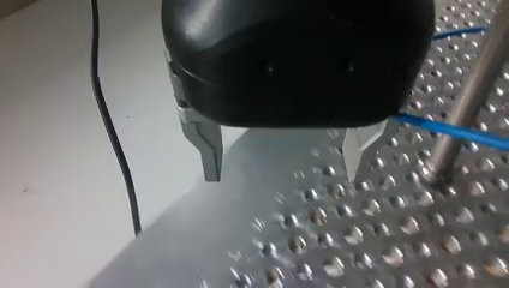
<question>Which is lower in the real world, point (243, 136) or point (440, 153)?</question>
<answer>Point (243, 136) is lower.</answer>
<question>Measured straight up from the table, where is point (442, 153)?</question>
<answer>It's 2.1cm up.</answer>
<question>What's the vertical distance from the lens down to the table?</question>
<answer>It's 16.5cm up.</answer>
